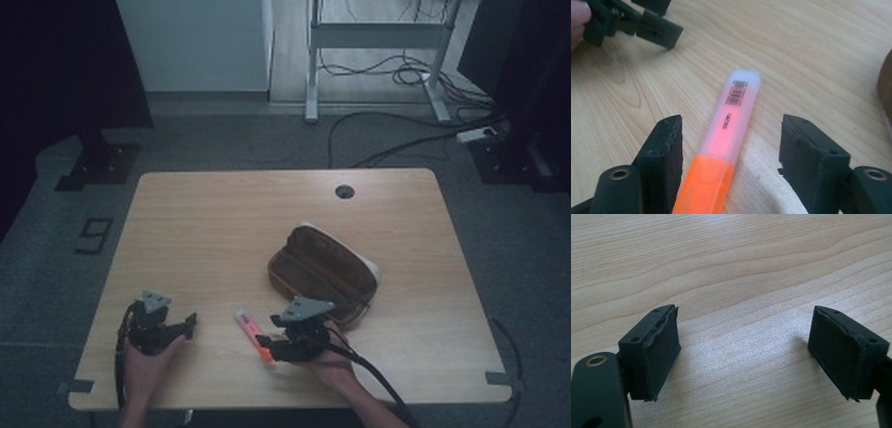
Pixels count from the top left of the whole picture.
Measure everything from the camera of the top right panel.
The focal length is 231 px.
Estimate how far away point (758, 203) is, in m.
0.128
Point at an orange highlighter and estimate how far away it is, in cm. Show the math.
Pixel: (721, 151)
Endpoints: (702, 145), (738, 158)
Apparent size = √((738 - 702)² + (158 - 145)²) = 38 px
Actual size ≈ 2.3 cm
Depth = focal length × actual size / apparent size = 231 × 2.3 / 38 = 14.0 cm
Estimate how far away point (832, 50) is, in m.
0.196
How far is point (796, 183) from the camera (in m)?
0.088
